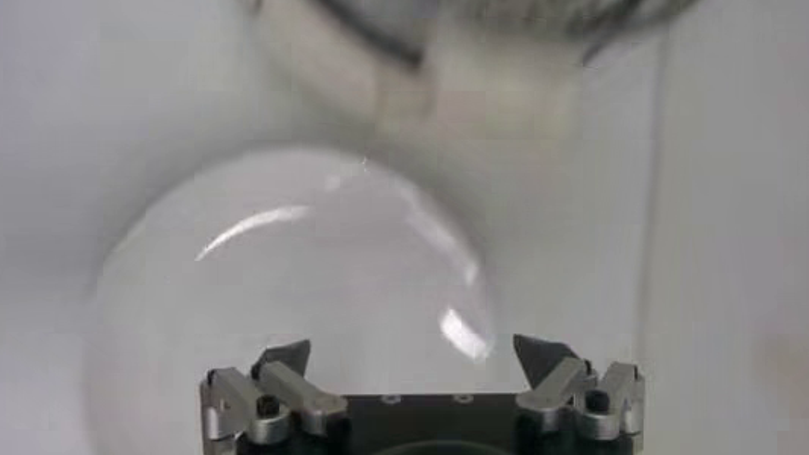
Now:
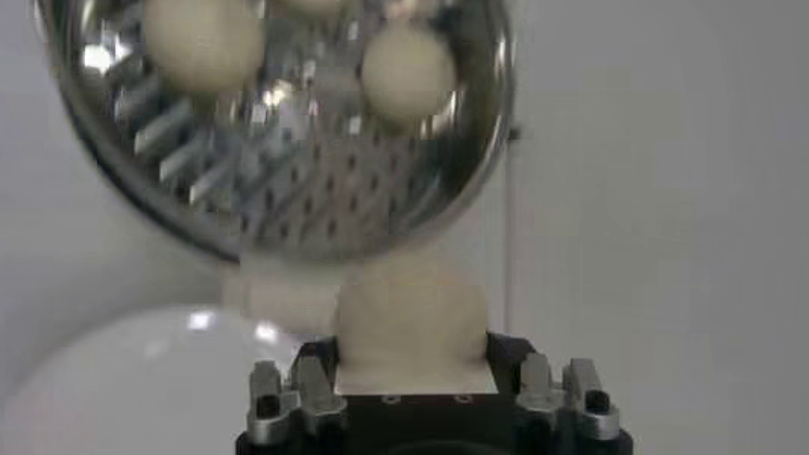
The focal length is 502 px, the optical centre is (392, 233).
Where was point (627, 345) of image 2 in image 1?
[780, 264]
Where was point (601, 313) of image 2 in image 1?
[754, 224]
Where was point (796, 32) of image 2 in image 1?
out of view
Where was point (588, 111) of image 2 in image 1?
out of view
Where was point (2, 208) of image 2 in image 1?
[122, 29]
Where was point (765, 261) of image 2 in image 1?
out of view
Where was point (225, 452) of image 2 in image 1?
[346, 323]
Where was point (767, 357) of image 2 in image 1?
out of view
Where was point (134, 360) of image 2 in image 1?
[256, 209]
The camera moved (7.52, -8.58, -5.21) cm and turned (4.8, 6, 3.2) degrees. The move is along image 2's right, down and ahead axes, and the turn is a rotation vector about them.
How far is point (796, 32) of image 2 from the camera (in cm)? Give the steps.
Match in image 1: out of view, so can't triangulate
Depth ≈ 86.4 cm
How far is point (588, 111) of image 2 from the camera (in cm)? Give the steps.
Match in image 1: out of view, so can't triangulate
Depth ≈ 68.2 cm
